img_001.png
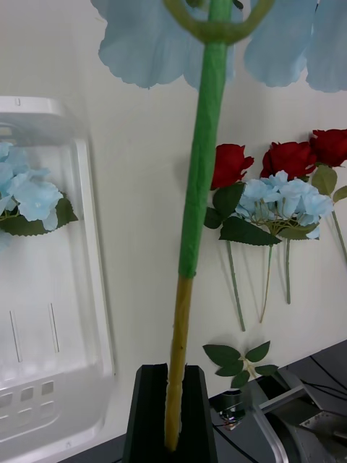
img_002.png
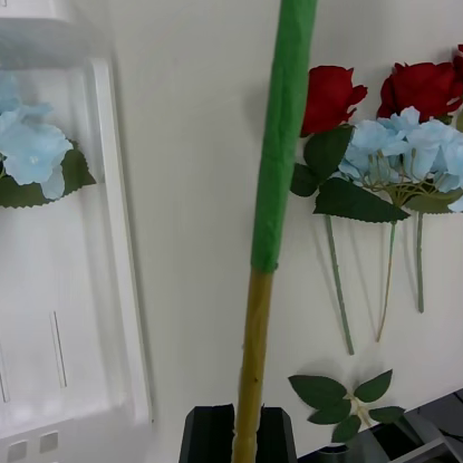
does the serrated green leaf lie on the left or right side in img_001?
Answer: right
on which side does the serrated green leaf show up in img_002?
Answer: right
